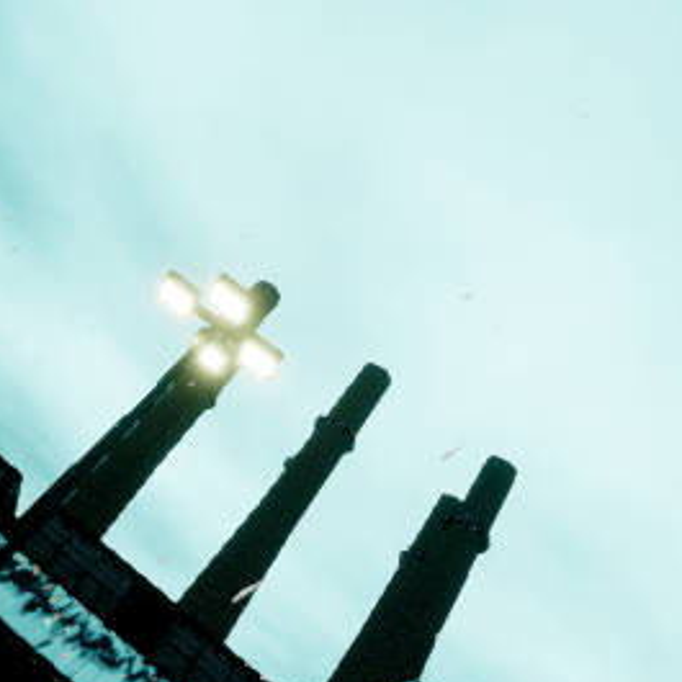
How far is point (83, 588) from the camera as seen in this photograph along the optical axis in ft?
94.4

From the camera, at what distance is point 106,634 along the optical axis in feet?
81.5

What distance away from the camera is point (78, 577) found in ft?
94.7

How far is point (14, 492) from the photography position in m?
30.1

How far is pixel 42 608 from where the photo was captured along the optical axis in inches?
878

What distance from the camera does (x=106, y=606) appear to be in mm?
28760

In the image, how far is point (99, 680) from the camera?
2060 cm

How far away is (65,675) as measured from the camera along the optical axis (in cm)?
1914
